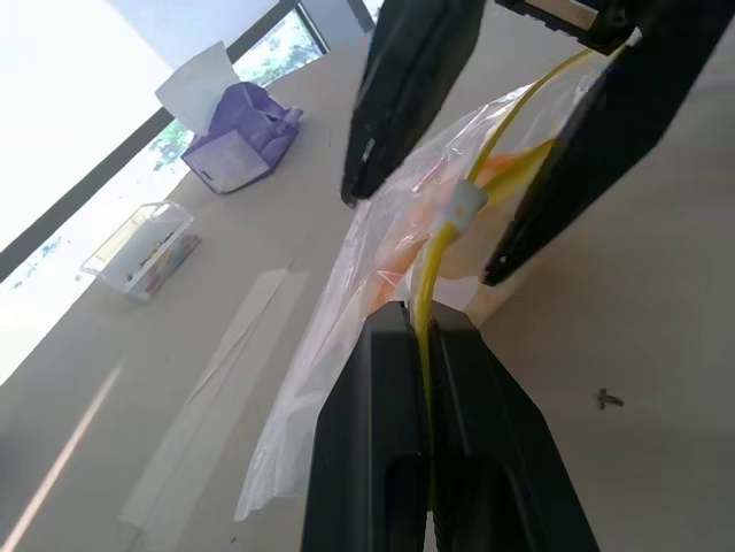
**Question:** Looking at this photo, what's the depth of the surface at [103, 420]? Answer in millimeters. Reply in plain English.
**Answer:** Looking through the camera, the surface at [103, 420] is about 329mm away.

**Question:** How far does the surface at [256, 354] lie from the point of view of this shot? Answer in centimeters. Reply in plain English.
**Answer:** From the lens, the surface at [256, 354] is about 27.7cm away.

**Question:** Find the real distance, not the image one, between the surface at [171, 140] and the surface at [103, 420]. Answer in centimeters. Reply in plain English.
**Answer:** The Euclidean distance from the surface at [171, 140] to the surface at [103, 420] measures 68.3cm.

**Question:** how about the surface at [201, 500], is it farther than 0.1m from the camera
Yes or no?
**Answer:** yes

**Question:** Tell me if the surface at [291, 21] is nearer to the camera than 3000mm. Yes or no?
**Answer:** yes

